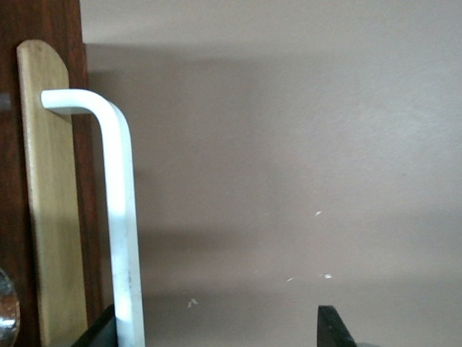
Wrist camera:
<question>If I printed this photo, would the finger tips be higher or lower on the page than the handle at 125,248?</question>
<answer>lower</answer>
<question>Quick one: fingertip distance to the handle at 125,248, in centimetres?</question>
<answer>6.8 cm</answer>
